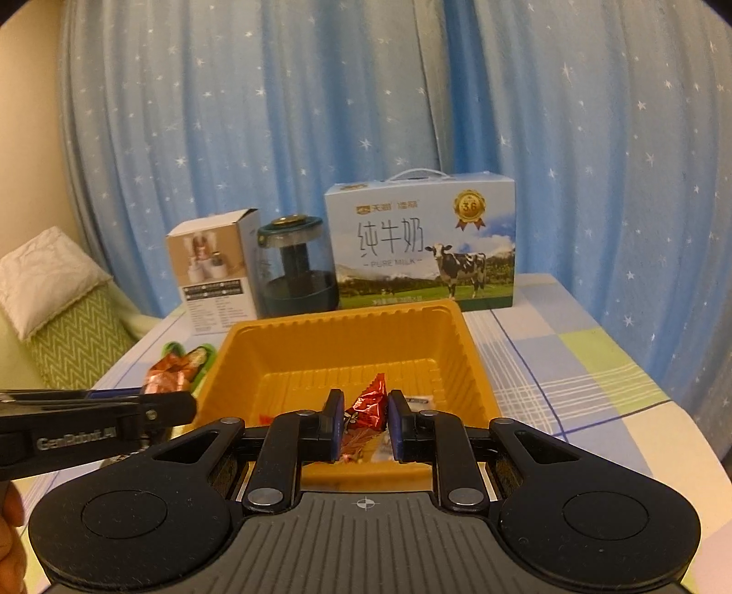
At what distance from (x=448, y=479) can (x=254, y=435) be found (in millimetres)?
55

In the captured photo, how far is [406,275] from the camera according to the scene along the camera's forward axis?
19.70 inches

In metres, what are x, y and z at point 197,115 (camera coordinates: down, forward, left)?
(-0.559, 0.746, 0.467)

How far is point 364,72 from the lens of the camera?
631mm

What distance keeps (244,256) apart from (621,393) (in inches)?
21.73

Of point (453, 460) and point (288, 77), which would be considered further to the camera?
point (288, 77)

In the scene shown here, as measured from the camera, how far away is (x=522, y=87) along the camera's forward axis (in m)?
0.49

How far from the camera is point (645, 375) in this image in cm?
31.7

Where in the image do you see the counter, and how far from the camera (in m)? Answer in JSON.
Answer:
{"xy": [572, 366], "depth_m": 0.368}

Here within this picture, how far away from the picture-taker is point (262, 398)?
387 mm

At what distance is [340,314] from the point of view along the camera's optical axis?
39.4cm

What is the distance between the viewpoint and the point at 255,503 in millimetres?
54

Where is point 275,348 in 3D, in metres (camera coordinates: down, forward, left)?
(0.040, 0.409, 0.111)

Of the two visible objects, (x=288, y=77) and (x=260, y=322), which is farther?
(x=288, y=77)

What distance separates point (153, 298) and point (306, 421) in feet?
4.59

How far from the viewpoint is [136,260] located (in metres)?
1.13

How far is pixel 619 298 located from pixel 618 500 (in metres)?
0.78

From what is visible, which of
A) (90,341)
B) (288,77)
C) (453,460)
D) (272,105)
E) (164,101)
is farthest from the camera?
(90,341)
